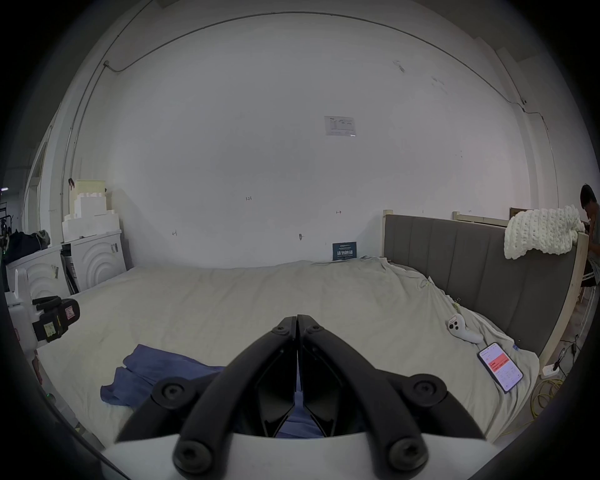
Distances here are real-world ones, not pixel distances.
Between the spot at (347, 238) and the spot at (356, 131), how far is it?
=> 31.2 in
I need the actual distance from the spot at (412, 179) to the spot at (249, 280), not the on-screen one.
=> 54.1 in
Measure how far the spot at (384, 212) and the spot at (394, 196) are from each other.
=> 7.4 in
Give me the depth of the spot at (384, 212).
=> 45.1 in
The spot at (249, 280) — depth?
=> 36.0 in
